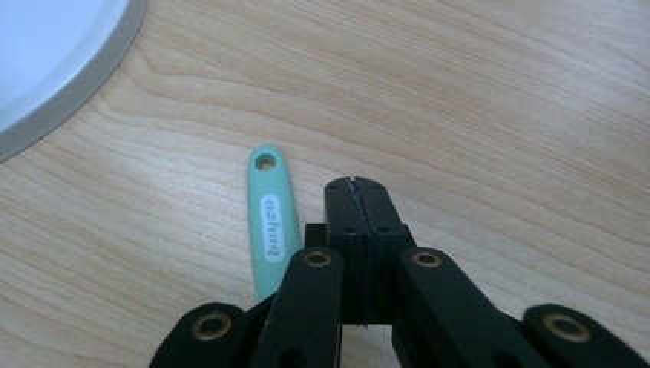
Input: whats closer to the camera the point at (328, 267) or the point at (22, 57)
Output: the point at (328, 267)
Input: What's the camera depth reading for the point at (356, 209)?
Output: around 8.8 centimeters
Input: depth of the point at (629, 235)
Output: around 12.6 centimeters
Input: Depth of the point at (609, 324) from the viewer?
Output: around 11.3 centimeters
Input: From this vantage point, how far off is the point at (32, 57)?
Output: around 14.2 centimeters
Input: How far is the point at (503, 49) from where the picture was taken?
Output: around 16.0 centimeters
